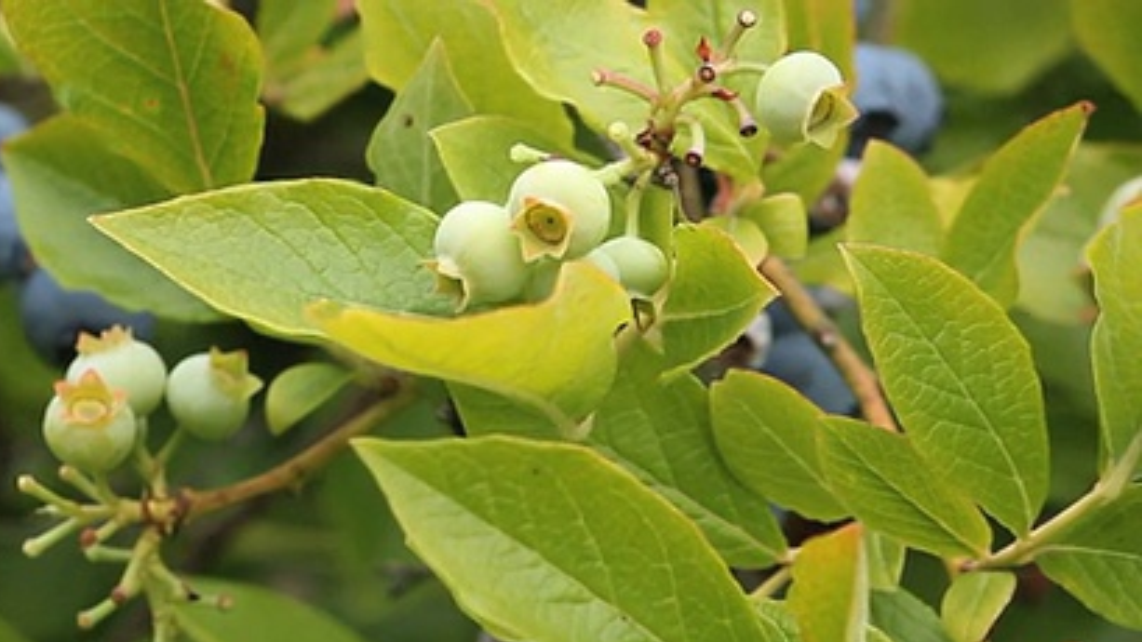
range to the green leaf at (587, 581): 265 mm
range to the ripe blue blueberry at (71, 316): 349 mm
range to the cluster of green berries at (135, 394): 304 mm
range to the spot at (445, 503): 262 mm
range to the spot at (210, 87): 306 mm
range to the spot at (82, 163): 328 mm
